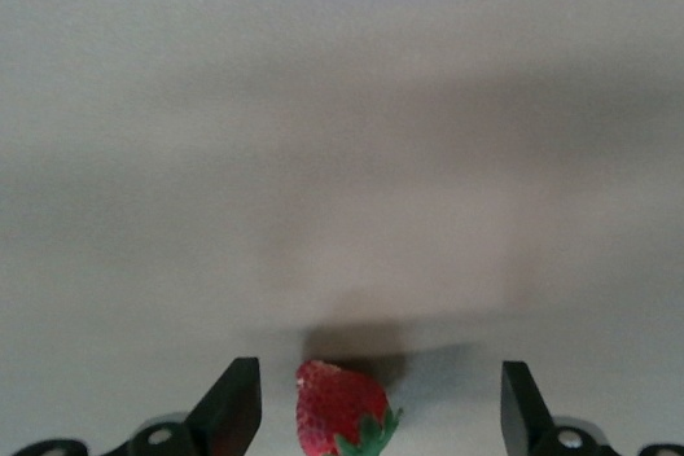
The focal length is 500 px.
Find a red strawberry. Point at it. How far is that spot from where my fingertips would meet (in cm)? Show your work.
Where the fingertips would meet: at (384, 378), depth ≈ 16.4 cm
Red strawberry: at (346, 421), depth ≈ 15.5 cm
Ahead = object depth − fingertip depth = 15.5 − 16.4 = -0.9 cm
Right of the fingertips ≈ -1.1 cm
Down from the fingertips ≈ 1.0 cm
Distance = √(ahead² + right² + down²) = √((-0.9)² + (-1.1)² + 1.0²) = 1.7 cm
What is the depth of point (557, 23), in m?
0.135
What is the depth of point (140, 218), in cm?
15.7
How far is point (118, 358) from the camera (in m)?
0.176
